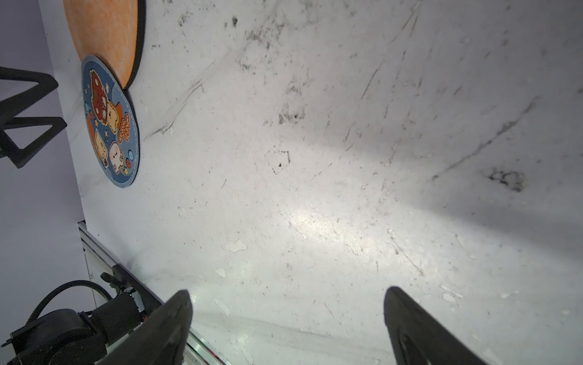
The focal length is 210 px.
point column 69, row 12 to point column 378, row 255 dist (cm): 50.5
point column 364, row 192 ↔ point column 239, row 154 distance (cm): 11.4
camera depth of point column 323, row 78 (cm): 14.5
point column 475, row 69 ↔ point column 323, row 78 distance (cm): 8.0
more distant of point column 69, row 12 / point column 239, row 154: point column 69, row 12
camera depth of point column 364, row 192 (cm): 14.6
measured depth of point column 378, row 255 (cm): 15.0
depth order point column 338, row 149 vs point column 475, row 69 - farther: point column 338, row 149
